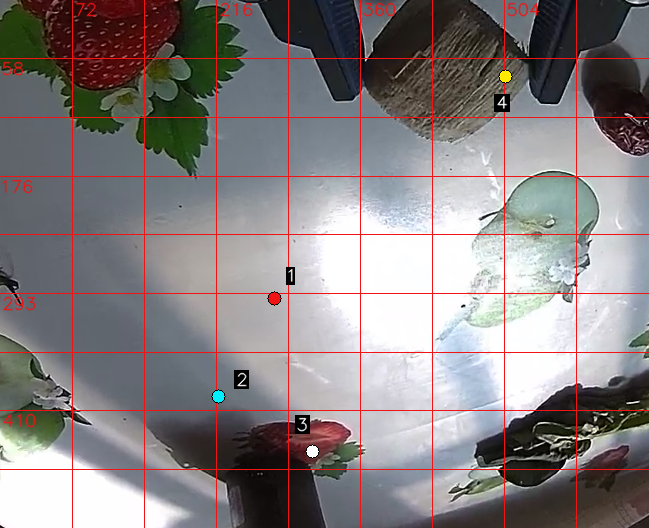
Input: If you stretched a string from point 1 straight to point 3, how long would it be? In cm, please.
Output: 13.8 cm
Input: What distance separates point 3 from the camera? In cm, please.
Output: 30.2 cm
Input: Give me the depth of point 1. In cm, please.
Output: 20.7 cm
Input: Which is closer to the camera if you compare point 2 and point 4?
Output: Point 4
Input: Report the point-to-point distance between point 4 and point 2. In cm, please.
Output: 20.3 cm
